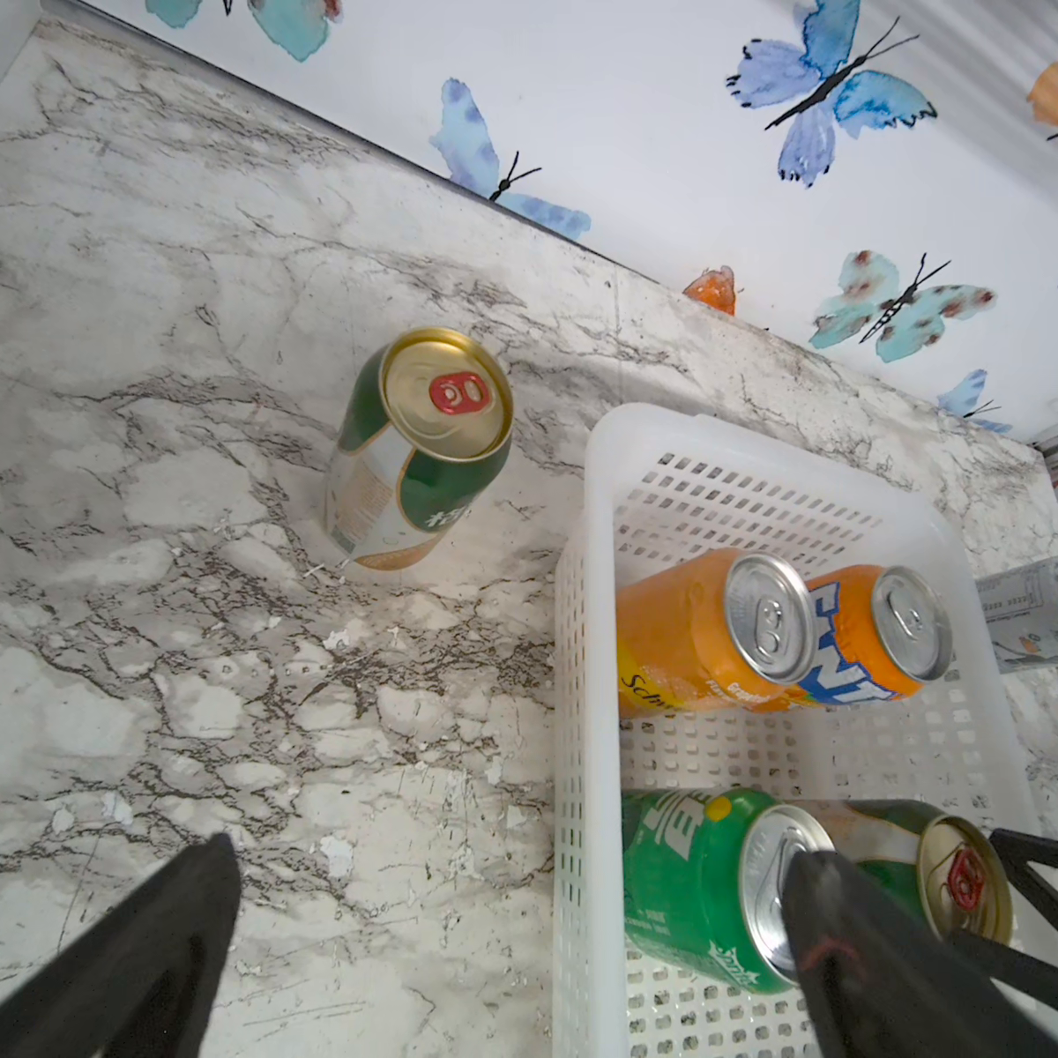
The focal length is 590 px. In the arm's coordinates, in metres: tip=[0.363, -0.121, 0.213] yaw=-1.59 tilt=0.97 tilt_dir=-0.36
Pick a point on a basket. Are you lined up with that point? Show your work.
Basket: pixel (691, 487)
Where the gripper would land, going straight down: (314, 842)
Offset right in the picture ≈ 0.160 m
Offset up in the picture ≈ 0.158 m
Picture right, in the arm's axes = (cos(yaw), sin(yaw)) = (cos(-1.59), sin(-1.59)) = (-0.019, -1.000)
Picture up, in the arm's axes = (-sin(yaw), cos(yaw)) = (1.000, -0.019)
Move = offset right × picture right + offset up × picture up = 0.160 × (-0.019, -1.000) + 0.158 × (1.000, -0.019) = (0.155, -0.163) m
Goal = tip + move = (0.363, -0.121) + (0.155, -0.163) = (0.518, -0.284) m
Length of the move = √(0.155² + (-0.163)²) = 0.225 m
Lined up (within 0.02 m)? 0.225 ≥ 0.02, so no
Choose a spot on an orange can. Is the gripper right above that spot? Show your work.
Orange can: pixel (715, 622)
Where the gripper would land, going straight down: (314, 842)
Offset right in the picture ≈ 0.127 m
Offset up in the picture ≈ 0.074 m
Picture right, in the arm's axes = (cos(yaw), sin(yaw)) = (cos(-1.59), sin(-1.59)) = (-0.019, -1.000)
Picture up, in the arm's axes = (-sin(yaw), cos(yaw)) = (1.000, -0.019)
Move = offset right × picture right + offset up × picture up = 0.127 × (-0.019, -1.000) + 0.074 × (1.000, -0.019) = (0.072, -0.128) m
Goal = tip + move = (0.363, -0.121) + (0.072, -0.128) = (0.435, -0.249) m
Length of the move = √(0.072² + (-0.128)²) = 0.147 m
Lined up (within 0.02 m)? 0.147 ≥ 0.02, so no
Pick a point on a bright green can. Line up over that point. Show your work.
Bright green can: pixel (709, 843)
Where the gripper would land, going straight down: (314, 842)
Offset right in the picture ≈ 0.121 m
Offset up in the picture ≈ 0.000 m
Picture right, in the arm's axes = (cos(yaw), sin(yaw)) = (cos(-1.59), sin(-1.59)) = (-0.019, -1.000)
Picture up, in the arm's axes = (-sin(yaw), cos(yaw)) = (1.000, -0.019)
Move = offset right × picture right + offset up × picture up = 0.121 × (-0.019, -1.000) + 0.000 × (1.000, -0.019) = (-0.002, -0.121) m
Goal = tip + move = (0.363, -0.121) + (-0.002, -0.121) = (0.361, -0.242) m
Length of the move = √((-0.002)² + (-0.121)²) = 0.121 m
Lined up to begin with (within 0.02 m)? 0.121 ≥ 0.02, so no
